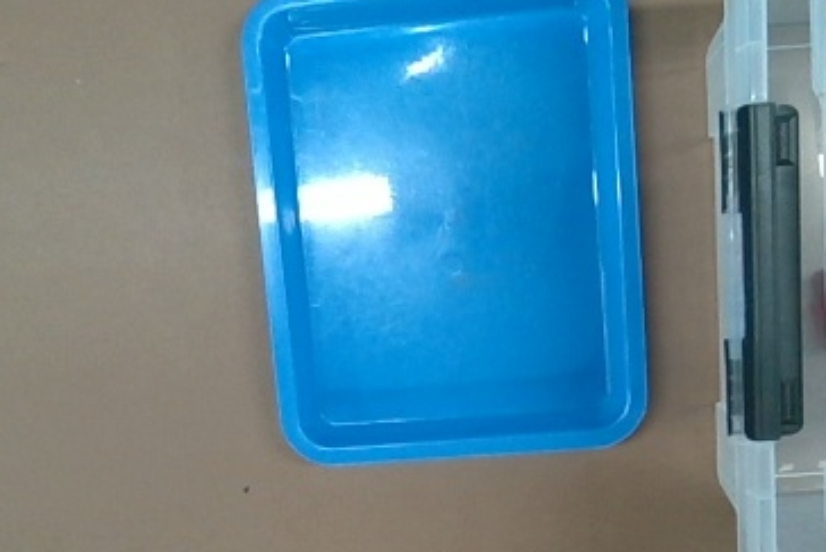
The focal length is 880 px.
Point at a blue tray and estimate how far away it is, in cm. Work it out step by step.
Location: (445, 114)
Edges: (262, 227), (636, 199)
Apparent span = √((636 - 262)² + (227 - 199)²) = 375 px
Real span ≈ 26.3 cm
Depth = focal length · real span / apparent span = 880 · 26.3 / 375 = 61.7 cm
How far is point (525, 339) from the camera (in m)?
0.651
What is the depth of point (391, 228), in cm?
64.4
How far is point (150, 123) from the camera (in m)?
0.641
